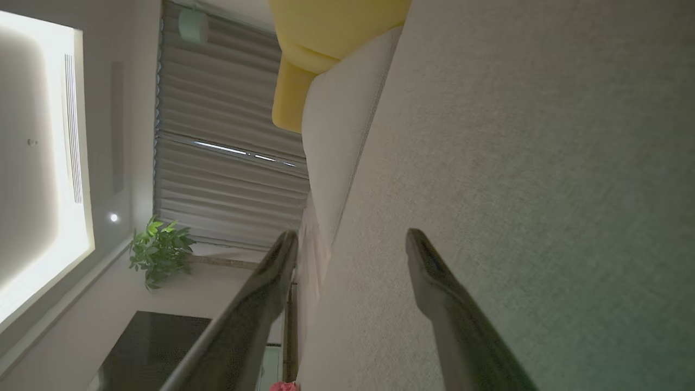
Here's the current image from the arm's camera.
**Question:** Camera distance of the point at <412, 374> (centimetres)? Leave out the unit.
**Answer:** 18.5

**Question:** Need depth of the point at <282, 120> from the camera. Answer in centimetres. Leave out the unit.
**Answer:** 266.7

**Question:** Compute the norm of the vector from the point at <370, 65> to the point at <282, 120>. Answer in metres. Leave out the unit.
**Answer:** 2.292

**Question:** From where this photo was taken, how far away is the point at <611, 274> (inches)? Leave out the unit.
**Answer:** 3.8

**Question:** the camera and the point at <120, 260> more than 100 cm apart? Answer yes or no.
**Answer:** Yes.

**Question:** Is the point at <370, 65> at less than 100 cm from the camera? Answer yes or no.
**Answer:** Yes.

